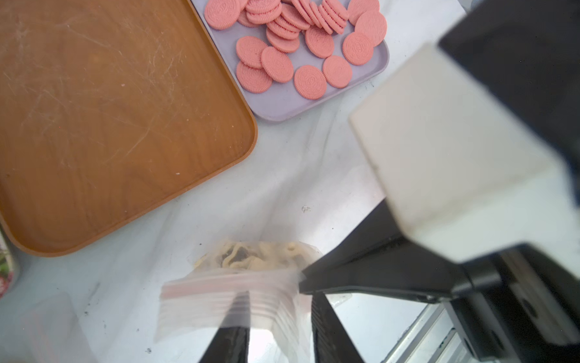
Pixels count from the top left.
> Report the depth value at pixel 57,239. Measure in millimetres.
178 mm
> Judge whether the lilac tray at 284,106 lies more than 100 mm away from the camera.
yep
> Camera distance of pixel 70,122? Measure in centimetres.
19.5 cm
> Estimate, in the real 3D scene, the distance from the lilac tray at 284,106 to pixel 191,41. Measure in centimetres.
12.2 cm
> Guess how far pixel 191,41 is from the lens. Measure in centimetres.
24.0 cm
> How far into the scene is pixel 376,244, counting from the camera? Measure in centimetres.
10.3 cm
